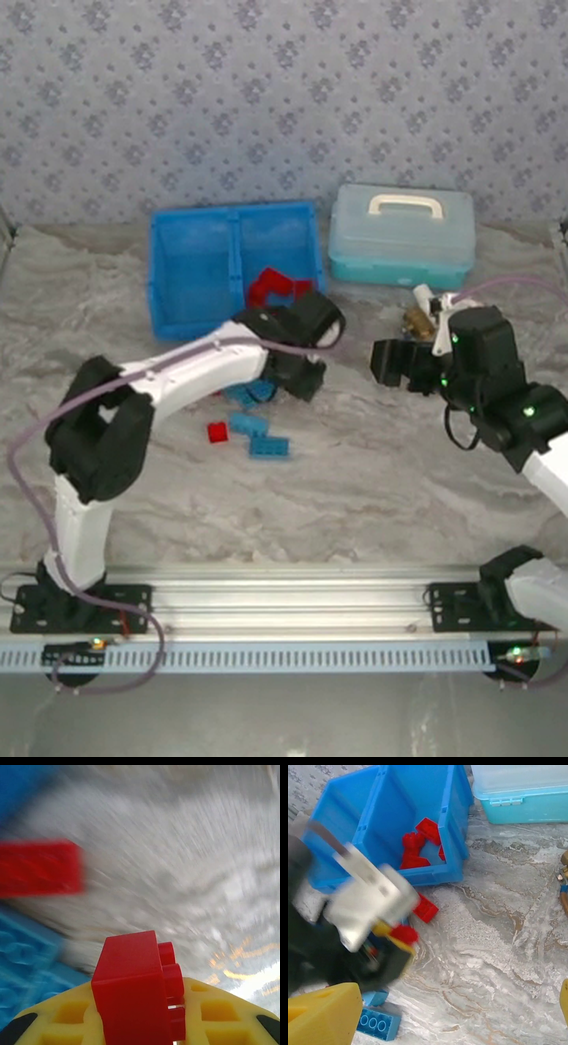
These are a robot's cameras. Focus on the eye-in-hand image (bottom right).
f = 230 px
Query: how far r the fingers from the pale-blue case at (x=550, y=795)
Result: It's 33.4 cm.
